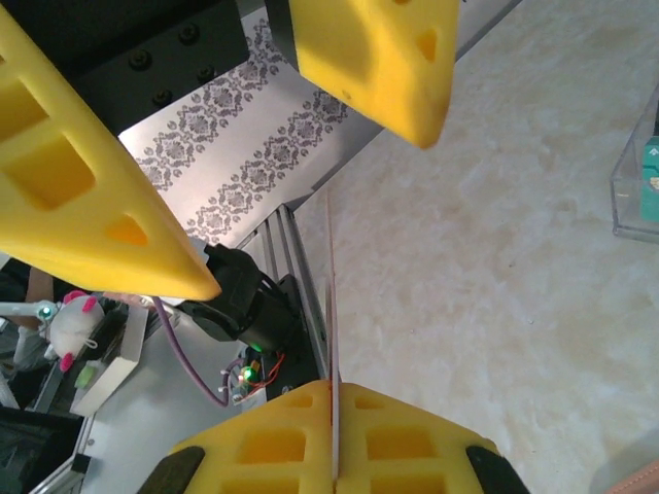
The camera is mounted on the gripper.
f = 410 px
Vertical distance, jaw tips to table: 9 in
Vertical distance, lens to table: 11 in
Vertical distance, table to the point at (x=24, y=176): 12 in
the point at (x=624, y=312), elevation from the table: 0 in
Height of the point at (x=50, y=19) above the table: 12 in
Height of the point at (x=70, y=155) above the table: 12 in
